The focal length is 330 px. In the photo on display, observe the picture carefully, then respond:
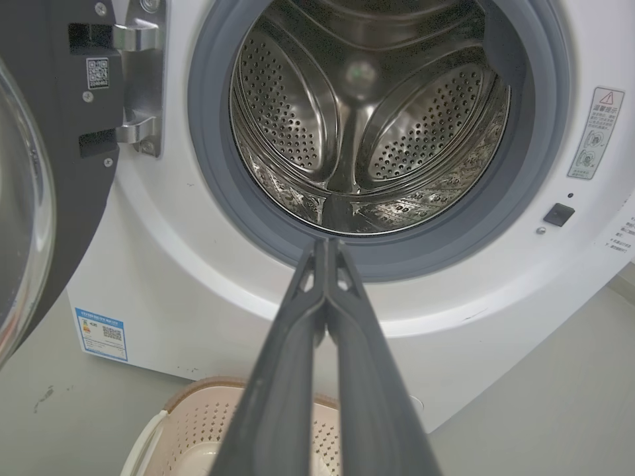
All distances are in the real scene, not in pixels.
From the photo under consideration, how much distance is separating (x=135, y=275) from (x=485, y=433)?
0.705 metres

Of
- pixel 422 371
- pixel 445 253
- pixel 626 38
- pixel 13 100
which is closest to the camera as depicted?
pixel 13 100

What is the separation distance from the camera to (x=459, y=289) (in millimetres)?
398

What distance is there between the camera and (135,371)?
1.865ft

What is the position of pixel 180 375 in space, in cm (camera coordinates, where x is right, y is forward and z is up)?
(-22.4, 54.7, -22.7)

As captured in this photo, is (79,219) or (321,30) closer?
(79,219)

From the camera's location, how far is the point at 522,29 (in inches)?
9.19

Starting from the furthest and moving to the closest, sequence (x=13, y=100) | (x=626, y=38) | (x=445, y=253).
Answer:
1. (x=445, y=253)
2. (x=626, y=38)
3. (x=13, y=100)

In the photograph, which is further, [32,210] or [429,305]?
[429,305]

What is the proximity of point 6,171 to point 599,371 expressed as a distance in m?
1.258

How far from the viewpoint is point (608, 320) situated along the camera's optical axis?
42.79 inches

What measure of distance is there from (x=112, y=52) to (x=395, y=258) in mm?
334

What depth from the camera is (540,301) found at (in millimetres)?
369

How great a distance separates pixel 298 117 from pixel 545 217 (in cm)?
51.5

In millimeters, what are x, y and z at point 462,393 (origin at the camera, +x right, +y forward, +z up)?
(224, 499, -242)

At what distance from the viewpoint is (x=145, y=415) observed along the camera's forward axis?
0.523m

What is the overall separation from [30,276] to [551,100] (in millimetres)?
382

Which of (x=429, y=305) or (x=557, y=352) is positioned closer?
(x=429, y=305)

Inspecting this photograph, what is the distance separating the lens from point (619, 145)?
27.5 centimetres

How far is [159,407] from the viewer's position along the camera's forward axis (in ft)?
1.753

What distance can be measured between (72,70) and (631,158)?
1.493 feet

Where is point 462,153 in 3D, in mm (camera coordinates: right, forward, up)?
(307, 674, 179)

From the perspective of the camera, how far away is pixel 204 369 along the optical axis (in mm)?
528
